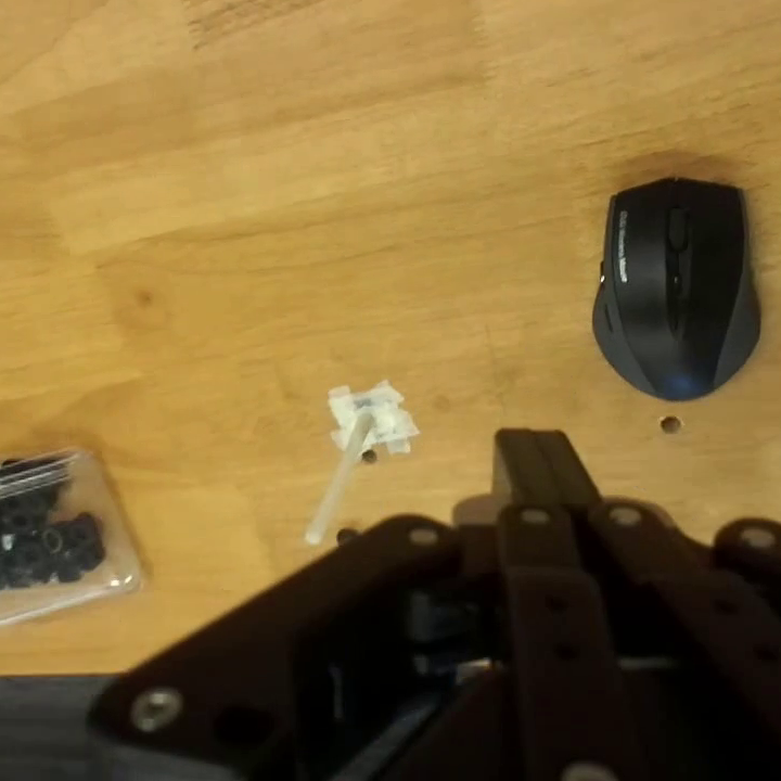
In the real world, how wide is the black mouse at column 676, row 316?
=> 6.5 cm
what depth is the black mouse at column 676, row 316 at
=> 33.8 cm
